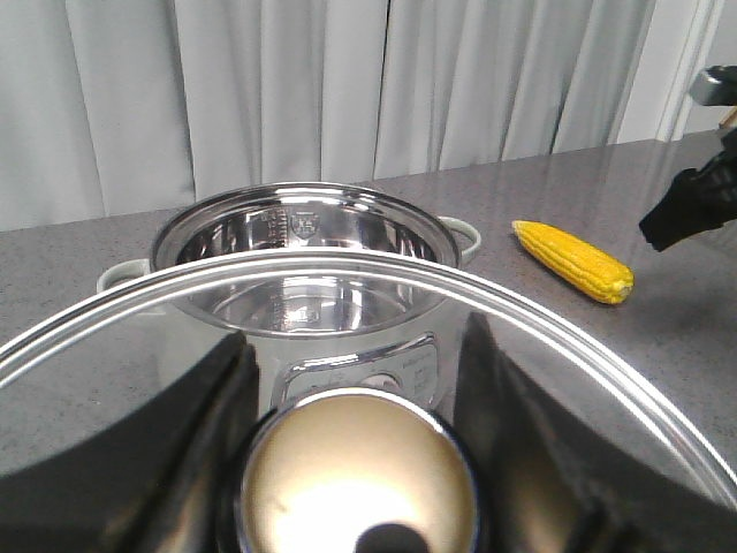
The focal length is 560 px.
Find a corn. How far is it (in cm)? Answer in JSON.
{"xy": [572, 262], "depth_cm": 64.3}
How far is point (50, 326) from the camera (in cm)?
15.5
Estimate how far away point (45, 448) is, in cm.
42.1
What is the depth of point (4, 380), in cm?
14.4
